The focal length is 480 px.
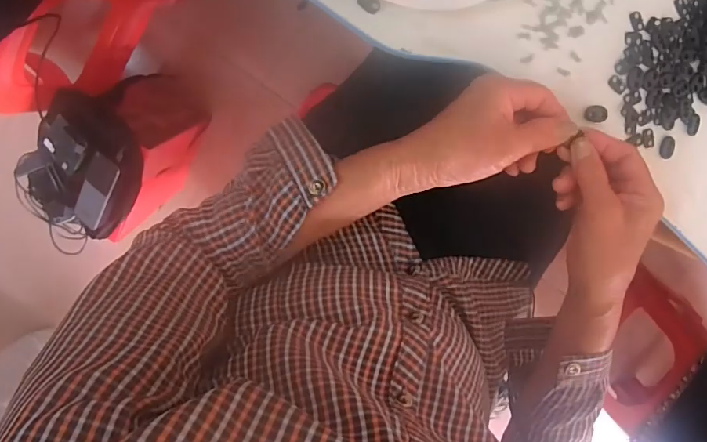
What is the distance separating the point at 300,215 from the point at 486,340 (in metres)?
0.216

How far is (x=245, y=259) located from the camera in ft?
1.194

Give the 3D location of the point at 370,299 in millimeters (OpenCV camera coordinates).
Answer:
(12, 59, 361)

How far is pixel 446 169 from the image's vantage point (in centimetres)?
32.7

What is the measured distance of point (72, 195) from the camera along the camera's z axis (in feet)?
2.349

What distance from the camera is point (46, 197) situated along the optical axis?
2.372 ft

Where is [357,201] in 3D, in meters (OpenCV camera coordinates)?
(0.003, -0.014, 0.352)

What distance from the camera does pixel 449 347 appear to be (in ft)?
1.200

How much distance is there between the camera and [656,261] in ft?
3.860

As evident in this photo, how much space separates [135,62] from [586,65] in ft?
3.454

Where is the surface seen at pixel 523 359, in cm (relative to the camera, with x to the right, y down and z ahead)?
(16.9, 14.5, 45.6)

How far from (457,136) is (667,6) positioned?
0.841ft

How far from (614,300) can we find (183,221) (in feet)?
1.110

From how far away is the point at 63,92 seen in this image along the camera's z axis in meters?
0.711

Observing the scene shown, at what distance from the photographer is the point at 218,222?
35.7 centimetres

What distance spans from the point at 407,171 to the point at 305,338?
137mm

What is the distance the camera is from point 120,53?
2.717 ft
